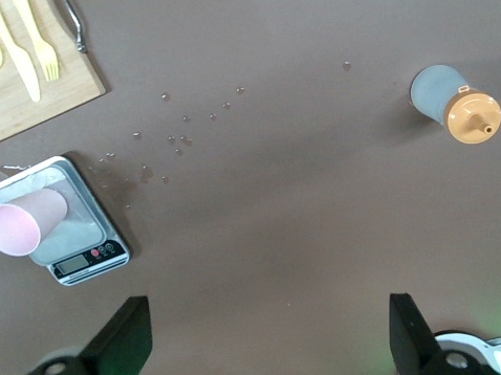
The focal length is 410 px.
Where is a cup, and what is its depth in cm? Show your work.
Location: (17, 224)
Opposite edges: (18, 198), (36, 248)
Size in pixels = sqrt((36 - 18)**2 + (248 - 198)**2) = 53 px
Physical size ~ 7.1 cm
Depth = focal length * physical size / size in pixels = 410 * 7.1 / 53 = 54.9 cm
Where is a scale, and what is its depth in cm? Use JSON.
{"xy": [84, 247], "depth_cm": 63.9}
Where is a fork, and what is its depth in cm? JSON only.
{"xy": [45, 51], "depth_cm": 55.6}
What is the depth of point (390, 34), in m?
0.535
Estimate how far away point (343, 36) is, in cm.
54.1
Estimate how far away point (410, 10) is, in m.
0.524
